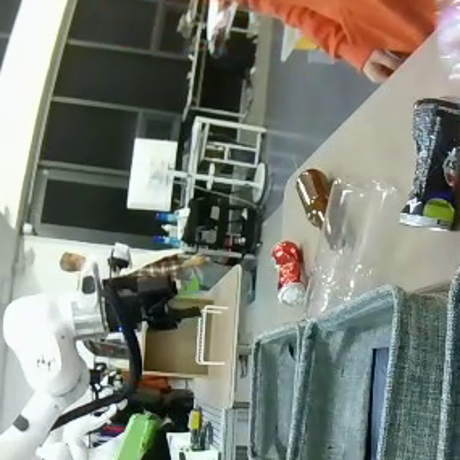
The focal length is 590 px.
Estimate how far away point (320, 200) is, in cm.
90.0
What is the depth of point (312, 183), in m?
0.920
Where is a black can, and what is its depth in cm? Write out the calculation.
Location: (439, 131)
Opposite edges: (426, 228), (443, 98)
Size in pixels = sqrt((443 - 426)**2 + (228 - 98)**2) = 131 px
Actual size ~ 12.7 cm
Depth = focal length * actual size / size in pixels = 590 * 12.7 / 131 = 57.2 cm
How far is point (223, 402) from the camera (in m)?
2.376
